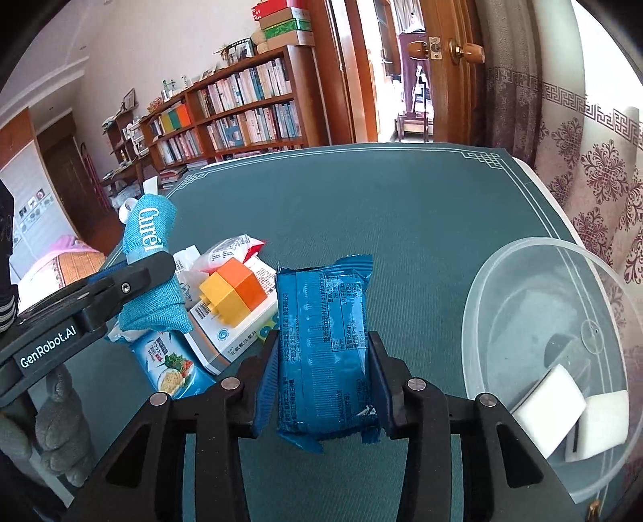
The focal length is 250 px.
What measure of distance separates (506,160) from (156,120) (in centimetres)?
232.4

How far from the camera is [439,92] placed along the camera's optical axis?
0.378 m

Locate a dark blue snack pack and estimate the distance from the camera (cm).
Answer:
(325, 341), 10.6 cm

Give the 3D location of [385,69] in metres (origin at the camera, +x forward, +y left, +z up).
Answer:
(2.029, -0.708, 2.281)

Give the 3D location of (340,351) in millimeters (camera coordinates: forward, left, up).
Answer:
(104, -8, -35)

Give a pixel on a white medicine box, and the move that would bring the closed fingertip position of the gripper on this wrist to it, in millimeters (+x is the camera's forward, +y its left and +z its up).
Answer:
(225, 341), offset (47, 76, -18)

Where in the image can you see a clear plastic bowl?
(502,281)

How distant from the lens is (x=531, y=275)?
16.5 cm

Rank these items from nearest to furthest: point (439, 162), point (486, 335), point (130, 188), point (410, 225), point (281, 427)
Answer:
point (281, 427) → point (486, 335) → point (410, 225) → point (439, 162) → point (130, 188)

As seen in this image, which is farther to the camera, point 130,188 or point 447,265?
point 130,188

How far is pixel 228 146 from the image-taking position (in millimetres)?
1374

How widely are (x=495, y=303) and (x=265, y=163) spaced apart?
1.545 feet

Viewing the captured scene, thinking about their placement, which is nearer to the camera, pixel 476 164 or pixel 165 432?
pixel 165 432

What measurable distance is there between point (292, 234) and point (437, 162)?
0.894 ft

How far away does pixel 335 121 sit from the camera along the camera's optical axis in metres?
1.186

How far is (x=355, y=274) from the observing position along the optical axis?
4.91 inches

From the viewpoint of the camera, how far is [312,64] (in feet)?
3.086

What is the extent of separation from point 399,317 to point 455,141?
53.8 cm

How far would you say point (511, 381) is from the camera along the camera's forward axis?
0.125 metres

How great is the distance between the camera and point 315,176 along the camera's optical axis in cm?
37.6

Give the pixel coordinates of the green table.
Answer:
[402, 224]
